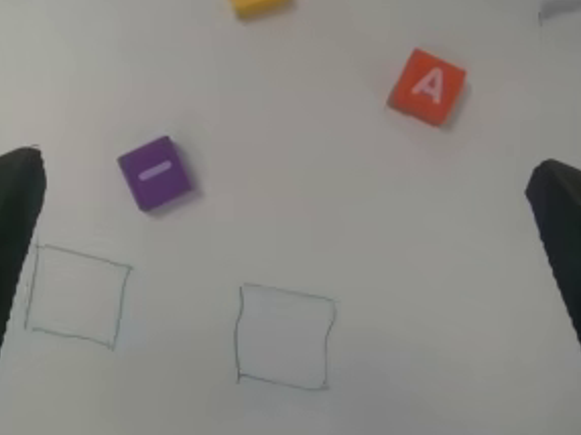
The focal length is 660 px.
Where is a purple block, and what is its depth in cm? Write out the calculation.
Position in the image: (151, 165)
Edges: (142, 147), (169, 200)
Apparent span = sqrt((169 - 142)^2 + (200 - 147)^2) = 59 px
True span: about 3.0 cm
Distance from the camera = focal length * true span / apparent span = 660 * 3.0 / 59 = 33.6 cm
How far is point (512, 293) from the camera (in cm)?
34.3
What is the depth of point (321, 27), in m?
0.36
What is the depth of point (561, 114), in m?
0.35
